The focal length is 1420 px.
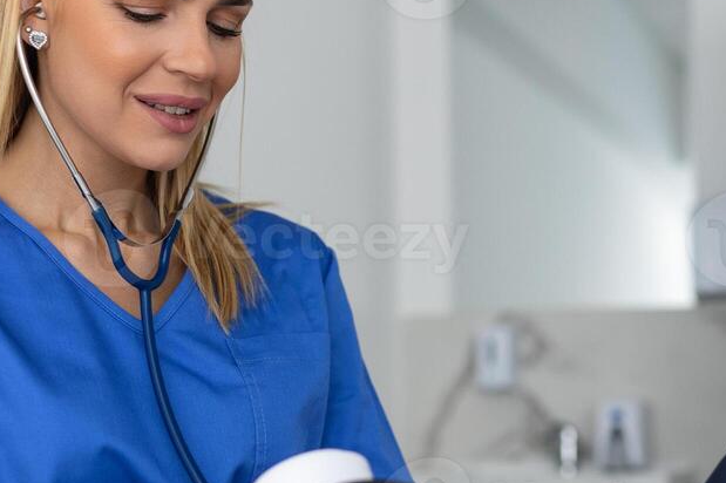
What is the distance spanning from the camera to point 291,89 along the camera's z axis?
123 inches

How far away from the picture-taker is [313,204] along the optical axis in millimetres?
3241

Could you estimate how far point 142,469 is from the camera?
1.16 meters

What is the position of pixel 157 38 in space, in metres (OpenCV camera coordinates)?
(-0.18, -0.18, 1.29)

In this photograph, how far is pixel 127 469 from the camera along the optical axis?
117 centimetres

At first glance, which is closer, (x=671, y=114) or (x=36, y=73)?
(x=36, y=73)

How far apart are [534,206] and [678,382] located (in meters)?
0.58

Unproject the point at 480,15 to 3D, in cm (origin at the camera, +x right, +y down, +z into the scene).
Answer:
(31, -59, 374)

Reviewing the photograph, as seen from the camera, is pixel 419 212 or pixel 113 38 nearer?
pixel 113 38

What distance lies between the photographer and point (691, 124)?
3.49 metres

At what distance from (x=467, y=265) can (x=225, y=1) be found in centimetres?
244

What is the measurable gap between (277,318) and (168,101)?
222 mm

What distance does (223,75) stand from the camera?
4.42ft

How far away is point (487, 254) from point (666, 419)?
0.63 meters

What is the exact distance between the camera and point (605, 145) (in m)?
3.50

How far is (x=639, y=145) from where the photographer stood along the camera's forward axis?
3.48m

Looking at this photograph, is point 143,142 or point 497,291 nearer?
point 143,142

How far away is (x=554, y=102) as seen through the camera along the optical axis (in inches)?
142

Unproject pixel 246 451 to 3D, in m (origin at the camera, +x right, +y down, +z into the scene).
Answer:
(-0.10, 0.18, 1.25)

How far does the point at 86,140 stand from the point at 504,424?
7.98 feet

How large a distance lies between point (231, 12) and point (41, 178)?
0.23 m
